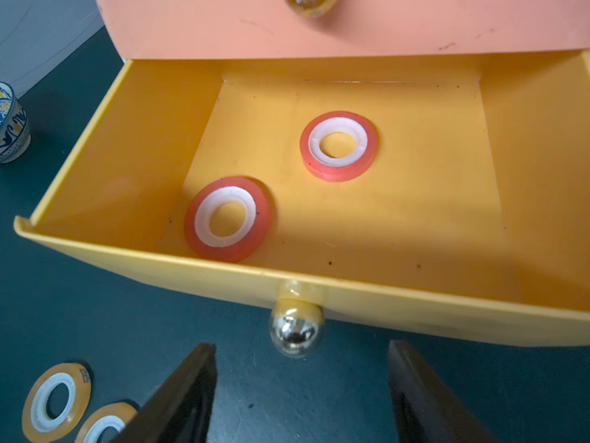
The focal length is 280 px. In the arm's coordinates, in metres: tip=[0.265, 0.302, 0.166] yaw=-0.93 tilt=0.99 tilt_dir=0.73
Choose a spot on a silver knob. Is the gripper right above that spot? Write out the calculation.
Silver knob: at (296, 317)
Spot straight below the gripper: (323, 372)
Offset right in the picture ≈ -0.004 m
Offset up in the picture ≈ 0.016 m
Picture right, in the arm's axes = (cos(yaw), sin(yaw)) = (cos(-0.93), sin(-0.93)) = (0.598, -0.802)
Picture up, in the arm's axes = (-sin(yaw), cos(yaw)) = (0.802, 0.598)
Move = offset right · picture right + offset up · picture up = -0.004 · (0.598, -0.802) + 0.016 · (0.802, 0.598) = (0.010, 0.013) m
Goal = tip + move = (0.265, 0.302) + (0.010, 0.013) = (0.275, 0.315) m
Length of the move = √(0.010² + 0.013²) = 0.016 m
Lined up (within 0.02 m)? 0.016 < 0.02, so yes
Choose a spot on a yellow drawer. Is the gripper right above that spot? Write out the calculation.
Yellow drawer: at (501, 233)
Spot straight below the gripper: (323, 372)
Offset right in the picture ≈ 0.111 m
Offset up in the picture ≈ 0.066 m
Picture right, in the arm's axes = (cos(yaw), sin(yaw)) = (cos(-0.93), sin(-0.93)) = (0.598, -0.802)
Picture up, in the arm's axes = (-sin(yaw), cos(yaw)) = (0.802, 0.598)
Move = offset right · picture right + offset up · picture up = 0.111 · (0.598, -0.802) + 0.066 · (0.802, 0.598) = (0.119, -0.050) m
Goal = tip + move = (0.265, 0.302) + (0.119, -0.050) = (0.384, 0.252) m
Length of the move = √(0.119² + (-0.050)²) = 0.129 m
Lined up (within 0.02 m)? 0.129 ≥ 0.02, so no
